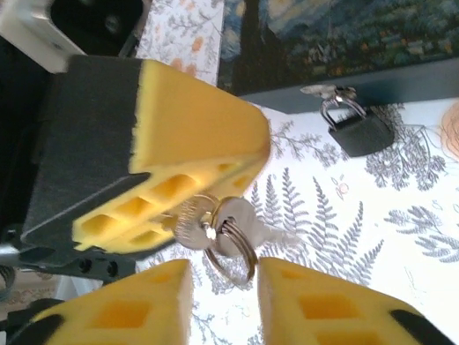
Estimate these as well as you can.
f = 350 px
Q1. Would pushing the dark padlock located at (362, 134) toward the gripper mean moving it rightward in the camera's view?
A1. No.

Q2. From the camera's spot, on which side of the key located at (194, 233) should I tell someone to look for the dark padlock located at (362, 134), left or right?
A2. Right.

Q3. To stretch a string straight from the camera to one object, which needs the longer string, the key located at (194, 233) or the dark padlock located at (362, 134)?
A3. The dark padlock.

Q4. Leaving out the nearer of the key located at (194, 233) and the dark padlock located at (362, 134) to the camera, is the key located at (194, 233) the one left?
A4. No.

